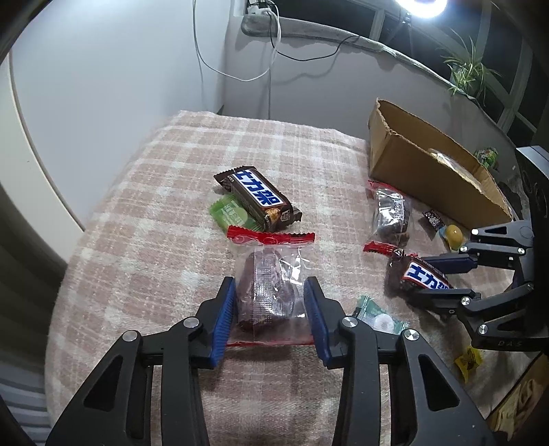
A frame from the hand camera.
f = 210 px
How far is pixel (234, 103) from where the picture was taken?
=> Approximately 62.0 cm.
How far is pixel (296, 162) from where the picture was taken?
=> Approximately 22.2 cm.
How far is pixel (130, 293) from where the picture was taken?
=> Approximately 11.6 cm.
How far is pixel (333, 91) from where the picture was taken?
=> Approximately 55.9 cm.
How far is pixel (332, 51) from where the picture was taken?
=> Approximately 44.9 cm.
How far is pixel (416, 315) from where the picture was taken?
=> Approximately 12.8 cm.
